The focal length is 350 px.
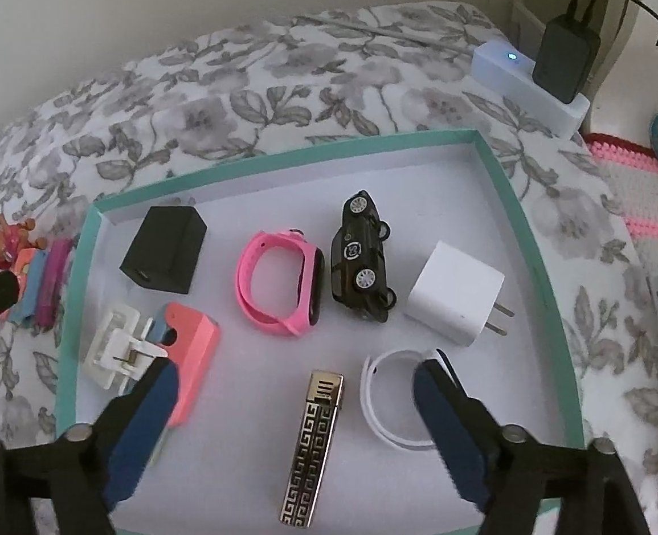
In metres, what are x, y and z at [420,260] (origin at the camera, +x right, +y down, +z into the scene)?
(0.055, -0.004, 0.205)

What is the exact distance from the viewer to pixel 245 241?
8.76 inches

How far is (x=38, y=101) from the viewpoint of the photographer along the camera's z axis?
406 mm

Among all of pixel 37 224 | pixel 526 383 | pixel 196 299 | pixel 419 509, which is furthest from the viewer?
pixel 37 224

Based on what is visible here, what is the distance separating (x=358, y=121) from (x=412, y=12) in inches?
9.19

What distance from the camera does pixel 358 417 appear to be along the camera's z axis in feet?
0.562

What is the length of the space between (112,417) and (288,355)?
0.124 meters

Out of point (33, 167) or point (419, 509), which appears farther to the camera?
point (33, 167)

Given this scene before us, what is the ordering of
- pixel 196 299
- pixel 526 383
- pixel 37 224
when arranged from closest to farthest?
pixel 526 383, pixel 196 299, pixel 37 224

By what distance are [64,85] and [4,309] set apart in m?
0.511

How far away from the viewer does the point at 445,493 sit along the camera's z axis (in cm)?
14.8

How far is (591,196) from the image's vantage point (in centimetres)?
21.5

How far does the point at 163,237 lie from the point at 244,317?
7.2cm

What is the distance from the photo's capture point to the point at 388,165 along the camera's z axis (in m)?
0.234

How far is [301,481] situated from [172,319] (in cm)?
11.1

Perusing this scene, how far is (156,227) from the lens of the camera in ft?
0.670

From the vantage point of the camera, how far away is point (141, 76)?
1.145 ft

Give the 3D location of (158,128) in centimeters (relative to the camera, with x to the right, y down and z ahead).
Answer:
(-15.8, -13.2, 28.4)

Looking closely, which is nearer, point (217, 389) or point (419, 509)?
point (419, 509)

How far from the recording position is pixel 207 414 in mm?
178

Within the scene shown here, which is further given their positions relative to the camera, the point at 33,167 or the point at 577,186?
the point at 33,167

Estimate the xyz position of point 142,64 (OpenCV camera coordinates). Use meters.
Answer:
(-0.243, -0.277, 0.365)

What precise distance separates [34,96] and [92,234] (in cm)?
46.5
